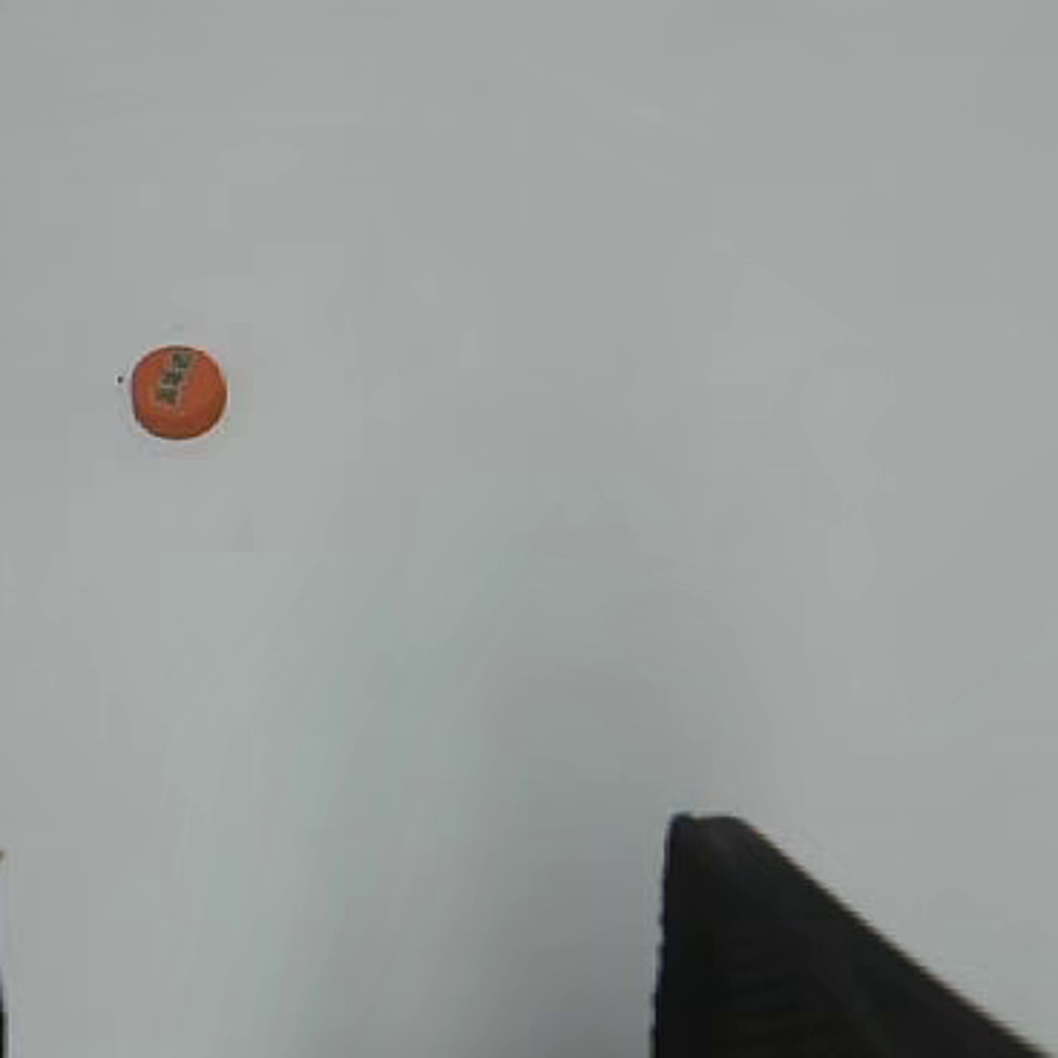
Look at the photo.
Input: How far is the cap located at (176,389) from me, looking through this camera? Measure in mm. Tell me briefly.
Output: The camera sees the cap located at (176,389) at a depth of 438 millimeters.
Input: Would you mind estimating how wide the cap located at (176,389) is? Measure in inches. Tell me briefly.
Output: For the cap located at (176,389), the width is 1.2 inches.
